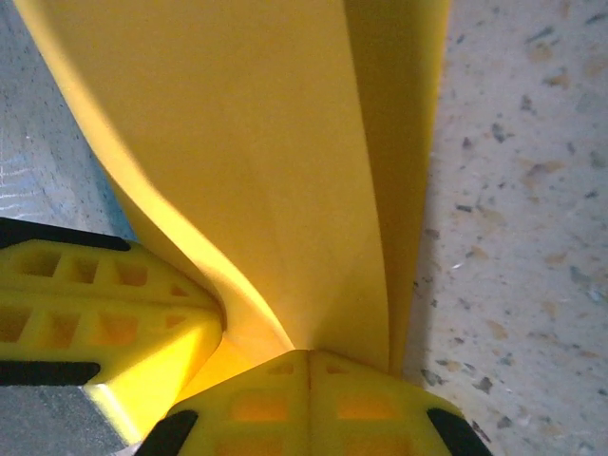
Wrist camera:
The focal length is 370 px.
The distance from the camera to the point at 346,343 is 0.084 metres.
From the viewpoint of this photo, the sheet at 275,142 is 0.081 metres away.
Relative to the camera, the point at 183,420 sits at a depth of 0.061 metres.
